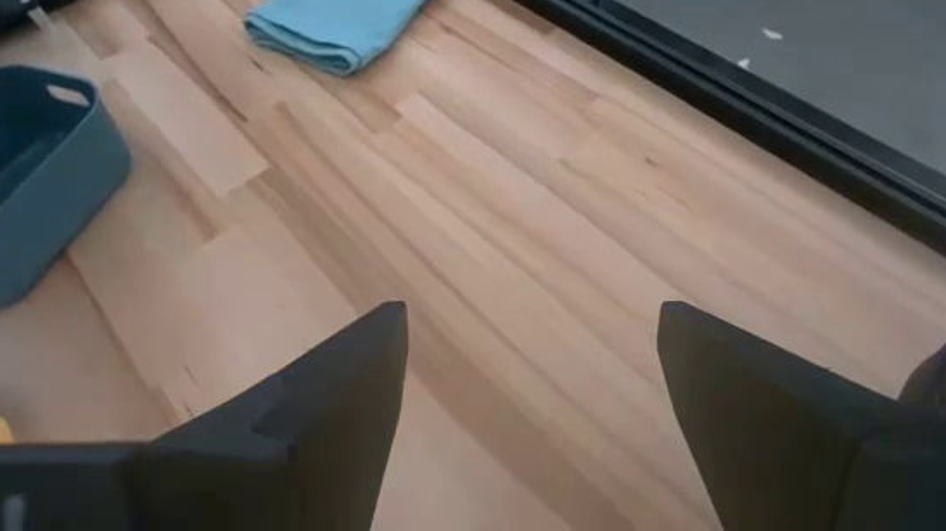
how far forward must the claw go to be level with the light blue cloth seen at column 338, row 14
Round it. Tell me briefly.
40cm in the pointing direction.
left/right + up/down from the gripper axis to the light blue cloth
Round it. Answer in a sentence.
Translate 14cm to the left and 6cm up.
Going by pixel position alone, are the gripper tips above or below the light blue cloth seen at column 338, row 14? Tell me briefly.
In the picture, the gripper tips are below the light blue cloth seen at column 338, row 14.
